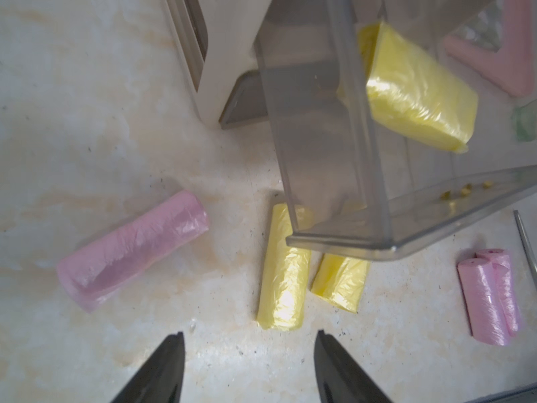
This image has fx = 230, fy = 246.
[request] The pink roll located at (98,269): still ahead of the fingertips after they advance 0.9 in in the direction they face?
(a) No
(b) Yes
[reply] (b)
[request] How far to go forward till I'm level with the purple roll located at (496,256)?
(a) 11.6 in
(b) 7.1 in
(c) 2.6 in
(d) 4.3 in
[reply] (b)
[request] What is the lateral distance, with direction, from the gripper tips to the purple roll located at (496,256)?
(a) left: 13.2 in
(b) right: 13.2 in
[reply] (b)
